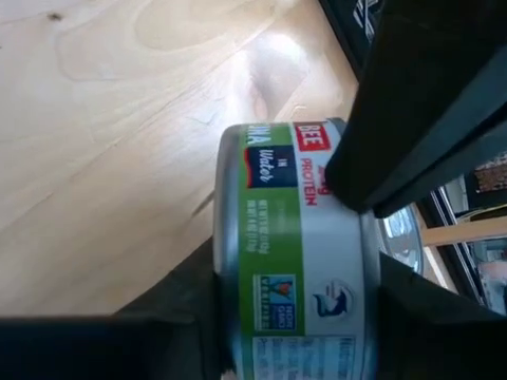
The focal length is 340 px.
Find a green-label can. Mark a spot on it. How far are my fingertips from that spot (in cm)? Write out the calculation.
Where the fingertips would meet: pixel (273, 247), depth ≈ 10.9 cm
Green-label can: pixel (296, 243), depth ≈ 6.8 cm
Forward = object depth - fingertip depth = 6.8 - 10.9 = -4.1 cm
Right of the fingertips ≈ 0.1 cm
Down from the fingertips ≈ -0.8 cm
Total distance = √(forward² + right² + down²) = √((-4.1)² + 0.1² + (-0.8)²) = 4.2 cm
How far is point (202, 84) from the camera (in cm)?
13.2
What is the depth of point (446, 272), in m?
0.37
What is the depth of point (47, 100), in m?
0.09
